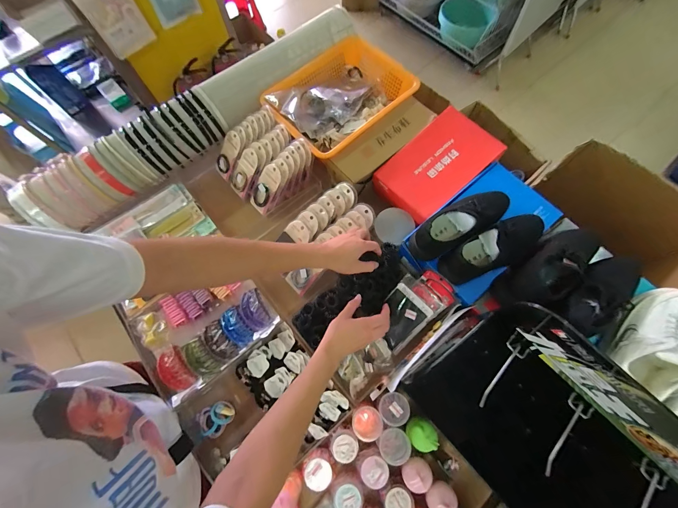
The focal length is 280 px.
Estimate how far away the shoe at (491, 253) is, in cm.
58.3
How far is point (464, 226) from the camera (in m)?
0.577
